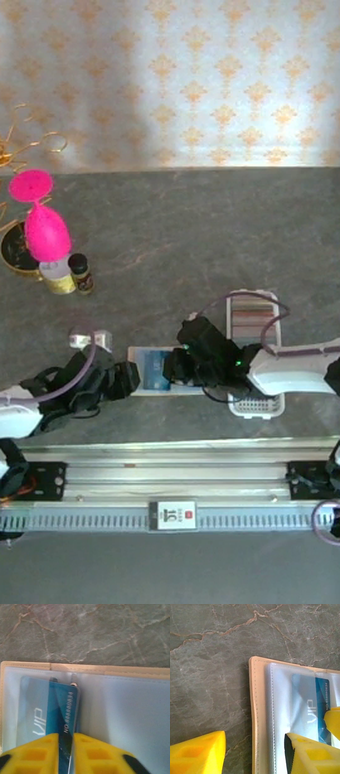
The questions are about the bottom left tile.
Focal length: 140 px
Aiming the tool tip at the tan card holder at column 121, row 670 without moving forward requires 0.03 m to the right and 0.05 m up.
